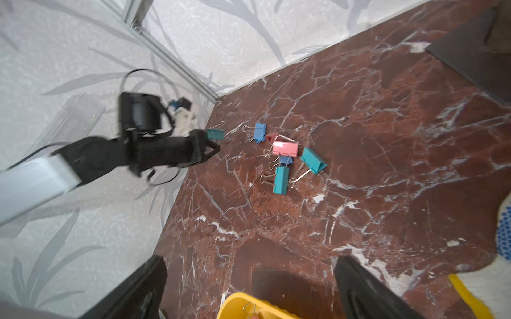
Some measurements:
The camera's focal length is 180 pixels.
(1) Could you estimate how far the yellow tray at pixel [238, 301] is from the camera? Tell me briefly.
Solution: Maybe 27.3 centimeters.
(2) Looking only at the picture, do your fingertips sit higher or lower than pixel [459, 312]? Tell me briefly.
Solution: The fingertips are higher in the picture.
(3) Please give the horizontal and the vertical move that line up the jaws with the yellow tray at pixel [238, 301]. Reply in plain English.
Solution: 1.8 centimeters to the left and 21.4 centimeters down, then it's aligned.
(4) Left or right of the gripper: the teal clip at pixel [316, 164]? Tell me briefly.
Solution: That's right.
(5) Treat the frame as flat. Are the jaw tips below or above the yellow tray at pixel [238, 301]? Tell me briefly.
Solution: The jaw tips appear above the yellow tray at pixel [238, 301] in the frame.
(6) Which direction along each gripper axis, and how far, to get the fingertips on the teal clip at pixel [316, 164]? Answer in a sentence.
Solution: You'd move 12.1 centimeters to the right, 6.5 centimeters down and 23.0 centimeters forward.
